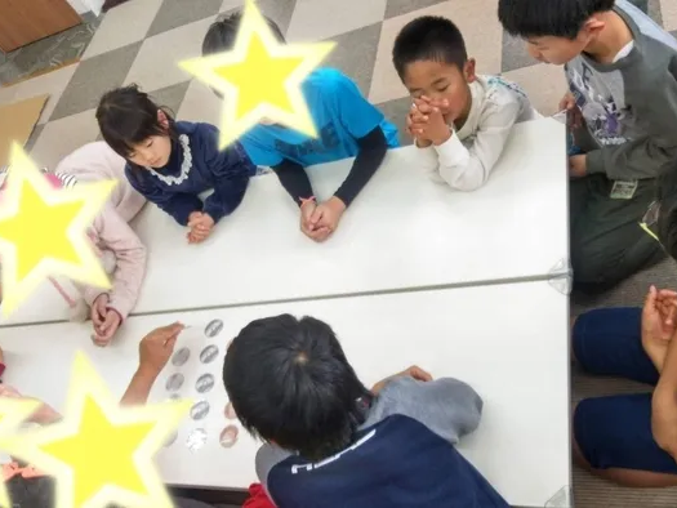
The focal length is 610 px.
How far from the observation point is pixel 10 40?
3.78 m

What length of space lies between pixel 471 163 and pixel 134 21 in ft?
9.54

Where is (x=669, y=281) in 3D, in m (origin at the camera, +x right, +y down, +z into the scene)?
(0.84, 0.07, 1.57)

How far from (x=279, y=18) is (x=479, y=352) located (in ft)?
7.52

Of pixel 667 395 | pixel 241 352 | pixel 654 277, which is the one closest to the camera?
pixel 241 352

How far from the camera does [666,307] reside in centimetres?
117

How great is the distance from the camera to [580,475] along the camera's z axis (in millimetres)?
1373

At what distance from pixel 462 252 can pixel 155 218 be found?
90cm

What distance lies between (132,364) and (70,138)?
201 centimetres

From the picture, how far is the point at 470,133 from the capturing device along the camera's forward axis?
1.39m

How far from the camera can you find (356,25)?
8.82 feet

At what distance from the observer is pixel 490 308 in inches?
44.1

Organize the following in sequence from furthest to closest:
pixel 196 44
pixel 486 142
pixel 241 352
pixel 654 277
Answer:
pixel 196 44, pixel 654 277, pixel 486 142, pixel 241 352

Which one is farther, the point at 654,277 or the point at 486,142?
the point at 654,277

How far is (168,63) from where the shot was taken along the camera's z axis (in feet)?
10.2

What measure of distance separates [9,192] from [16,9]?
9.41 ft

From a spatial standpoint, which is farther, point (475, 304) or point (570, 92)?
point (570, 92)

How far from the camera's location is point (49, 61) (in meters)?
3.62

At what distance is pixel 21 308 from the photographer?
168cm

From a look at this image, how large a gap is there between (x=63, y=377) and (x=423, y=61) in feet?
3.69

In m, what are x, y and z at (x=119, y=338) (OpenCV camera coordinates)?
(-0.53, 0.20, 1.48)

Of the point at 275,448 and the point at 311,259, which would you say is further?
the point at 311,259

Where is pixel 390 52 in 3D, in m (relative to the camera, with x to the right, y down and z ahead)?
(0.21, -0.83, 2.51)
